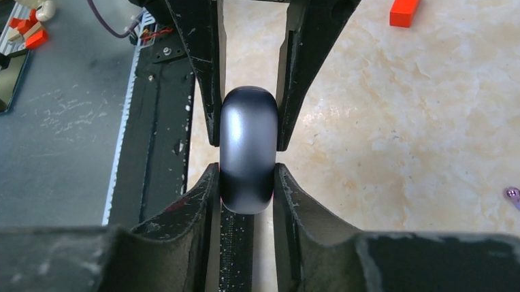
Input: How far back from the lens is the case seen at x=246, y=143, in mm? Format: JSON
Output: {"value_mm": 127}
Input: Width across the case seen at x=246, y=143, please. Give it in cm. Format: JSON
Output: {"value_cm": 2.5}
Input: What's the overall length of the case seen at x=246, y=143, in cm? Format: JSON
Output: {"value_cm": 5.8}
